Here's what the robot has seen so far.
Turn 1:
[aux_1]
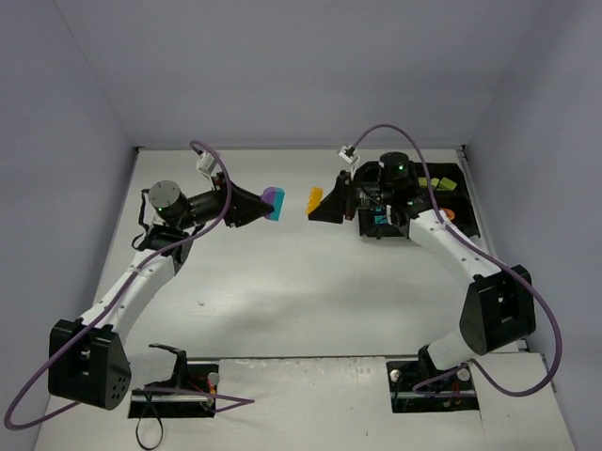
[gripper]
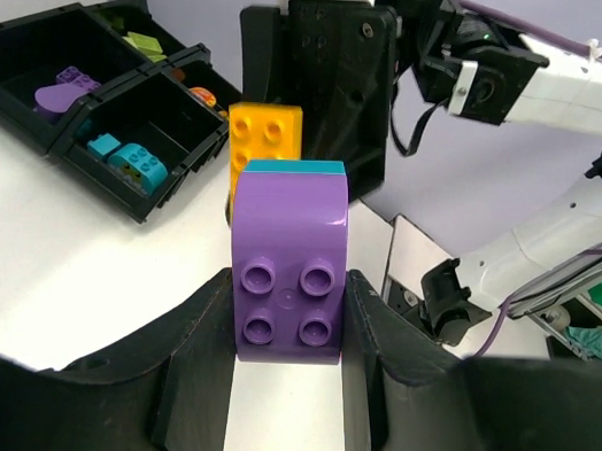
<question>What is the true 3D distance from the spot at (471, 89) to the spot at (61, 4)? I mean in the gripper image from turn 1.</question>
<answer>64.2 cm</answer>
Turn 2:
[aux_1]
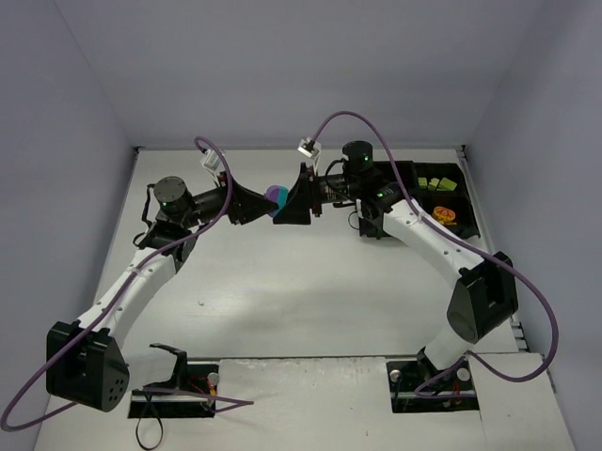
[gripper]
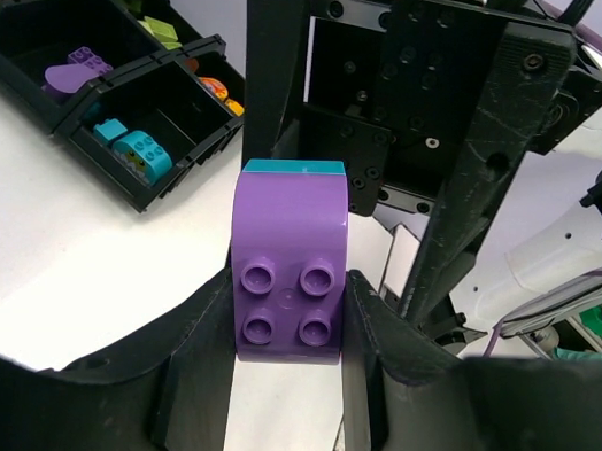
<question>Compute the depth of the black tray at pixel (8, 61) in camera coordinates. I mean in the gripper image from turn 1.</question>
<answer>49.6 cm</answer>
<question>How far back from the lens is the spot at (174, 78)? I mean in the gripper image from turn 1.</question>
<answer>57.1 cm</answer>
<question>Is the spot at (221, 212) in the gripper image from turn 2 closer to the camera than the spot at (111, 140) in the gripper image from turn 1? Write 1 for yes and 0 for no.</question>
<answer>0</answer>
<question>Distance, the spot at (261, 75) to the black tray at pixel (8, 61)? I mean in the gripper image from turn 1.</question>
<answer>40.2 cm</answer>
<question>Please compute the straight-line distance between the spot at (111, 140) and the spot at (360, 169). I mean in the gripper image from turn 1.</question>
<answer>35.3 cm</answer>
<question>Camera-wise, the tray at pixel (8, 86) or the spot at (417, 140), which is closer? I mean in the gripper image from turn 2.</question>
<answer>The spot at (417, 140)</answer>
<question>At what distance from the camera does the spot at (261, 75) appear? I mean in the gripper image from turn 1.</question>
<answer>25.2 cm</answer>
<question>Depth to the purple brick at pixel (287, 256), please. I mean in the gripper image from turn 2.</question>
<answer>12.0 cm</answer>
